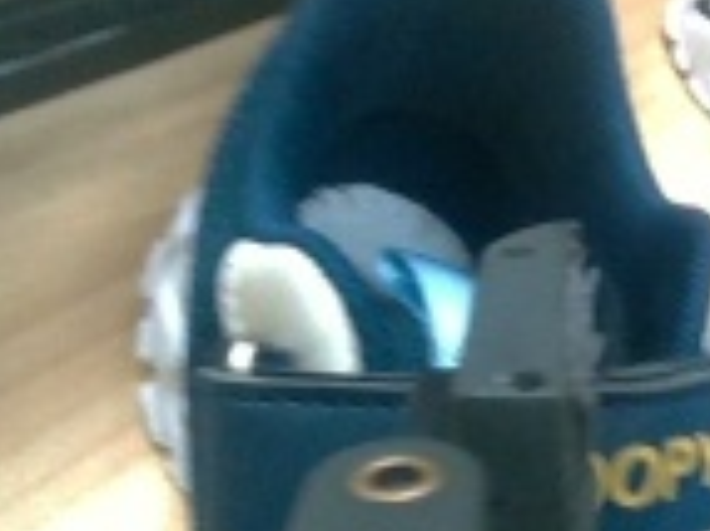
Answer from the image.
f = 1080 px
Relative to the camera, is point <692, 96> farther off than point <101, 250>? yes
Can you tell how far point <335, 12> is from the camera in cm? 16.4 centimetres
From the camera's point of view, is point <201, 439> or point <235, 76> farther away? point <235, 76>
